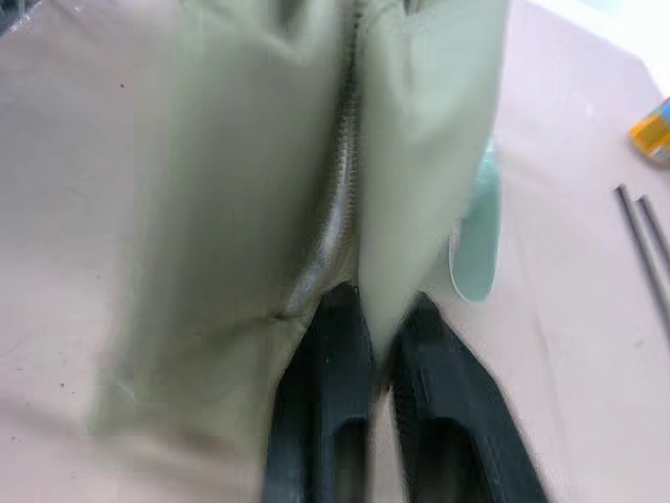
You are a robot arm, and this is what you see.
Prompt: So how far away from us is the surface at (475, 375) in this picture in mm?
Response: ~67mm

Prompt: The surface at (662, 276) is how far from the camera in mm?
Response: ~378mm

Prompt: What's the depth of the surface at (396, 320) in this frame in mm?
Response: ~73mm

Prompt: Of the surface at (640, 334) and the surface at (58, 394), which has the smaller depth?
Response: the surface at (58, 394)

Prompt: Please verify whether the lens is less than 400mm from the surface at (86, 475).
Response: yes

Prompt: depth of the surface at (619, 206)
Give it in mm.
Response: ~420mm

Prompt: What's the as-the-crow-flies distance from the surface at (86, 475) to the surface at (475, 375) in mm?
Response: ~160mm

